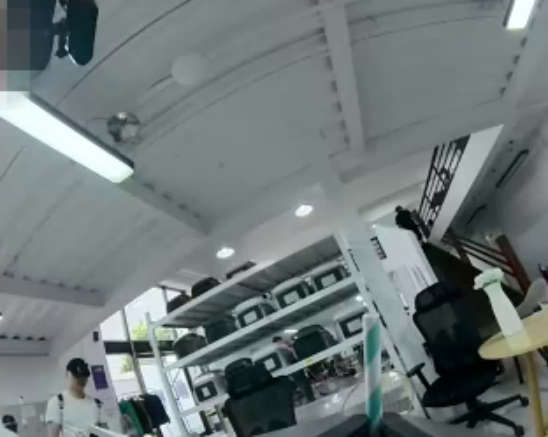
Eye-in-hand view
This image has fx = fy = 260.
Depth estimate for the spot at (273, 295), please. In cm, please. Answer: Approximately 226.5 cm
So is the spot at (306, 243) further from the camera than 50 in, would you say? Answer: Yes
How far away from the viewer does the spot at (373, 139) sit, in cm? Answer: Approximately 296.0 cm
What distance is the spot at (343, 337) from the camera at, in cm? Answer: Approximately 190.6 cm
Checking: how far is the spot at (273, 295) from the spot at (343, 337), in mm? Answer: Approximately 705 mm
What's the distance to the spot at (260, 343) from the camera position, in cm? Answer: Approximately 264.1 cm
